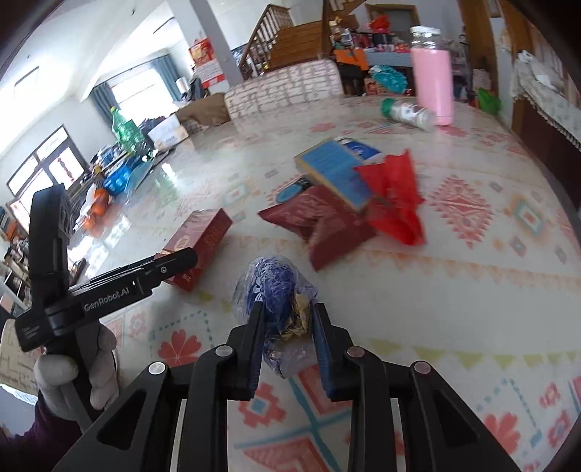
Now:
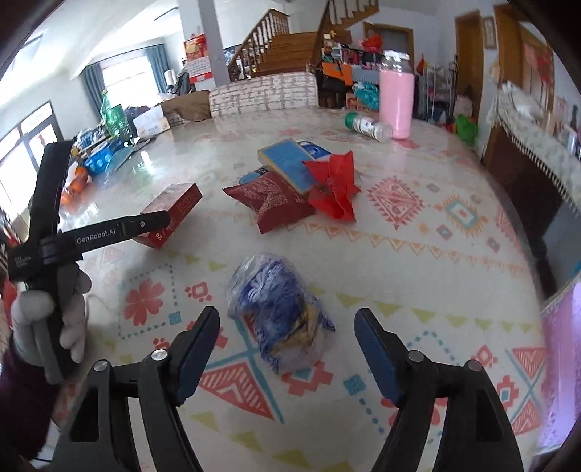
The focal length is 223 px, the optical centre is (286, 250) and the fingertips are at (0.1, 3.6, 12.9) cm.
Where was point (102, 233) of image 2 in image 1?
[113, 294]
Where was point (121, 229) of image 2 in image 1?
[137, 287]
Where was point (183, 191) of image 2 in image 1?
[209, 219]
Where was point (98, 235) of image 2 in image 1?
[109, 298]
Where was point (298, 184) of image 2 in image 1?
[351, 199]
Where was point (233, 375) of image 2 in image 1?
[295, 451]
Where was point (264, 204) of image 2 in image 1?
[315, 233]
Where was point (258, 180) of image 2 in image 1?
[303, 200]
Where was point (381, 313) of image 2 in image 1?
[462, 365]
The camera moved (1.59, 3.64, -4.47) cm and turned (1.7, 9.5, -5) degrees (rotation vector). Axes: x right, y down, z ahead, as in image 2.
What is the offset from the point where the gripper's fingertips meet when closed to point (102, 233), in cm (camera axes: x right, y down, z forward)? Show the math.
Match in image 1: (113, 294)
Lens distortion: too large to triangulate
Depth ≈ 12.3 cm
Right of the camera ≈ -13.6 cm
Down from the camera ≈ -1.3 cm
From the fingertips = (right, down, depth) - fingertips = (-13.6, -1.3, 12.3) - (0.1, 3.6, 12.9) = (-13.7, -4.9, -0.6) cm
Between the fingers? no
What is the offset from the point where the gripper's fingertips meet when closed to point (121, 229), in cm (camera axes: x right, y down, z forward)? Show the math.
Match in image 1: (137, 287)
Lens distortion: too large to triangulate
Depth ≈ 13.8 cm
Right of the camera ≈ -12.7 cm
Down from the camera ≈ -1.6 cm
From the fingertips = (right, down, depth) - fingertips = (-12.7, -1.6, 13.8) - (0.1, 3.6, 12.9) = (-12.8, -5.2, 0.9) cm
Between the fingers? no
